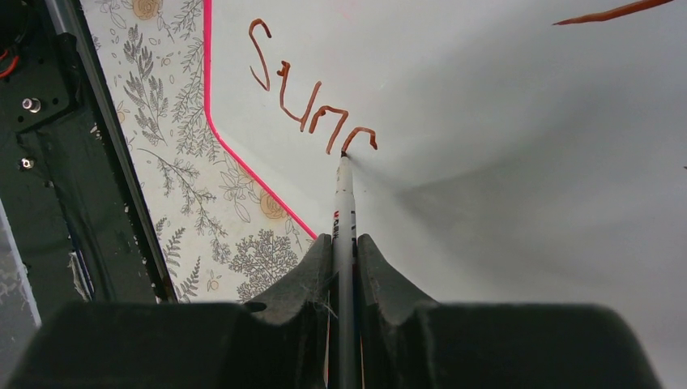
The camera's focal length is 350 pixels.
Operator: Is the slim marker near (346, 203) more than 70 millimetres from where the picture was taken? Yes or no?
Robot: yes
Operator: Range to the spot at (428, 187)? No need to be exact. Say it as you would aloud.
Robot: one hundred eighty-four millimetres
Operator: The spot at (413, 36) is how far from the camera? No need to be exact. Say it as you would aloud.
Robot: one hundred forty-one millimetres
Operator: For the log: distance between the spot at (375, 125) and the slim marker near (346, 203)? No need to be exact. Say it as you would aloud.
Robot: forty-one millimetres
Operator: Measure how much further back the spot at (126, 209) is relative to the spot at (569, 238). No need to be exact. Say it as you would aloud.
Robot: one hundred sixty-three millimetres
